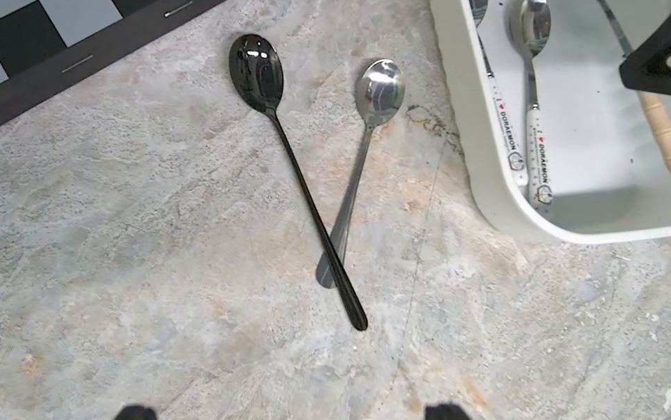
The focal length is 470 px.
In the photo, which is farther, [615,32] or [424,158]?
[615,32]

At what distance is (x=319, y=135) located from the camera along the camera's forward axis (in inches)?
13.64

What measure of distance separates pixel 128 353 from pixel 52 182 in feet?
0.393

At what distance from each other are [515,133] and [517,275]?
0.101m

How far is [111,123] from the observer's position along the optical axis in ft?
1.044

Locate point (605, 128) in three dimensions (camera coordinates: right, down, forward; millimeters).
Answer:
(210, -62, 388)

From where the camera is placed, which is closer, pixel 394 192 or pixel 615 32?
pixel 394 192

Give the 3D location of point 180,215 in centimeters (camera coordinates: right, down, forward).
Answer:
(-10.7, 0.3, 31.5)

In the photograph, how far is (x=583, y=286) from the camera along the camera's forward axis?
359 millimetres

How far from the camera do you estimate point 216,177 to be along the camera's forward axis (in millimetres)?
325

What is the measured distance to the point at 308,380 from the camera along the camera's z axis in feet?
1.026

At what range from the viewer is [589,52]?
0.401 meters

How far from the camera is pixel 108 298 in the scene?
0.975ft

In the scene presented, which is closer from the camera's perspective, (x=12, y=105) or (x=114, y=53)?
(x=12, y=105)

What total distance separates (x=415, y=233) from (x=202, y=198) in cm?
15.2

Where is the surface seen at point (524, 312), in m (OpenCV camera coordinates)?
(0.129, 0.064, 0.347)

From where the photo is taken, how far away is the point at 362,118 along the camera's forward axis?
355 millimetres

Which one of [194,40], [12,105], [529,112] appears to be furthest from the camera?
[529,112]

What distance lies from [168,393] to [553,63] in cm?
37.0

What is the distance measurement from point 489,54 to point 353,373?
25.5 cm

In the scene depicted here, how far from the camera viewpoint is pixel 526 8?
0.386 meters

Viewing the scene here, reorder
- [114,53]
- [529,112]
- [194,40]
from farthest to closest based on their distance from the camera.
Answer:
1. [529,112]
2. [194,40]
3. [114,53]

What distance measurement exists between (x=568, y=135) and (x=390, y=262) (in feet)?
0.568
